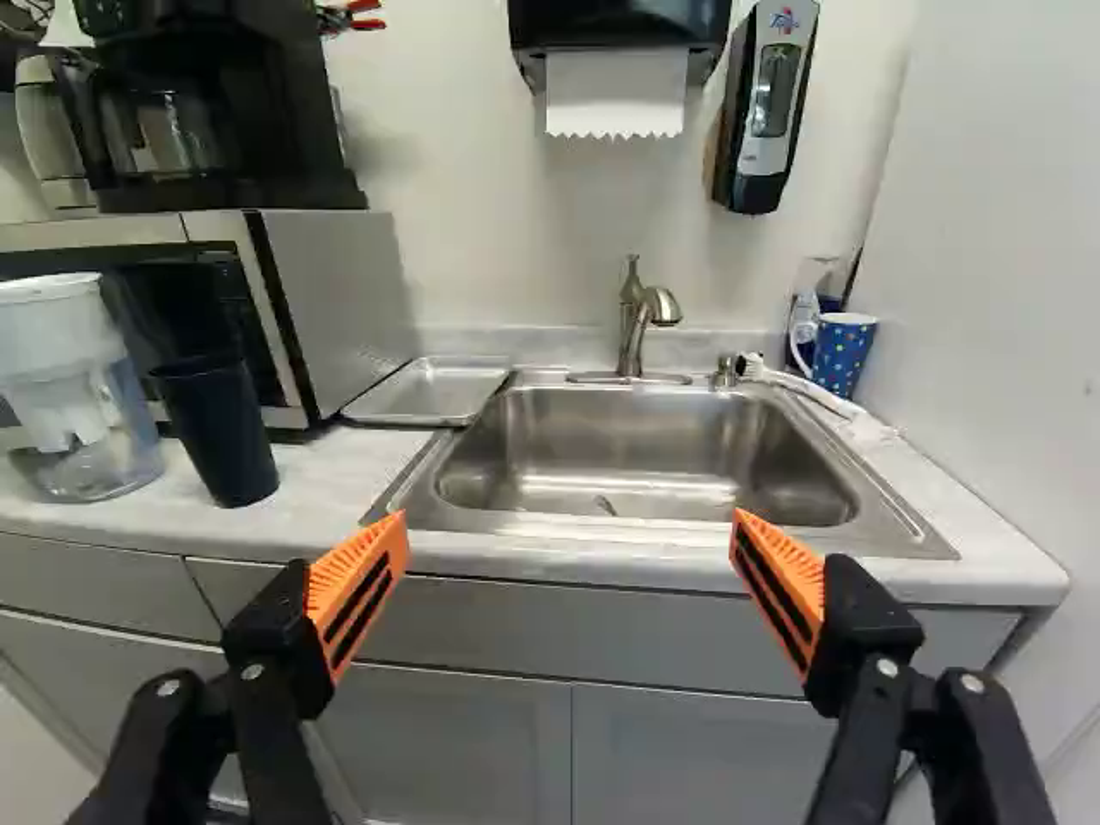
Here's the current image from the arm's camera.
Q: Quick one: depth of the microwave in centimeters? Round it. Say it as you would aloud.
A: fifty-five centimetres
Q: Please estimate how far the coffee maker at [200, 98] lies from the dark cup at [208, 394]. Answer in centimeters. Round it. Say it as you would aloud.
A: forty-seven centimetres
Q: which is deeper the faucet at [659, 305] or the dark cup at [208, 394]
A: the faucet
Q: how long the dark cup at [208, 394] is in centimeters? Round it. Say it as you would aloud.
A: eighteen centimetres
